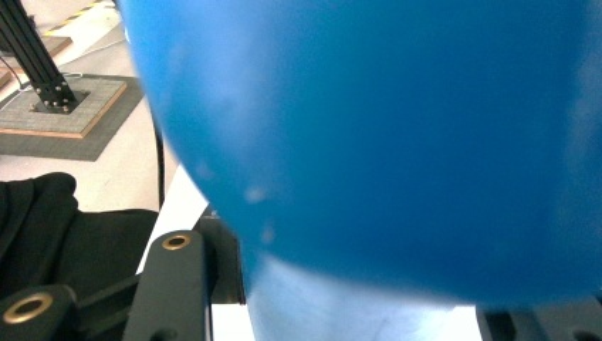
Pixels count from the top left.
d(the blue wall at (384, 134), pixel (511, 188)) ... 2.1 centimeters
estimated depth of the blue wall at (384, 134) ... 4.3 centimeters
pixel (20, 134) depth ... 137.0 centimeters
